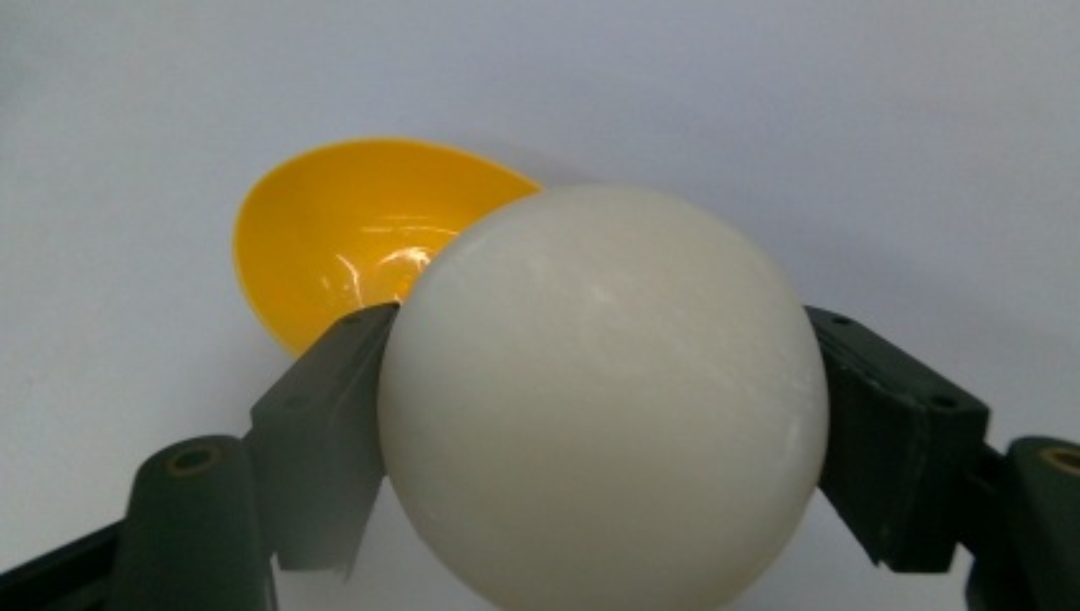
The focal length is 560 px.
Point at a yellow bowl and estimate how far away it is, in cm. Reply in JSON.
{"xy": [350, 217], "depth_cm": 18.4}
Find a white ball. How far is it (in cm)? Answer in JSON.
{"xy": [604, 403], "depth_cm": 6.4}
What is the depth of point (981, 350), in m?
0.180
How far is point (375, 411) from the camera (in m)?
0.078
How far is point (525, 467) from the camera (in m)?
0.065
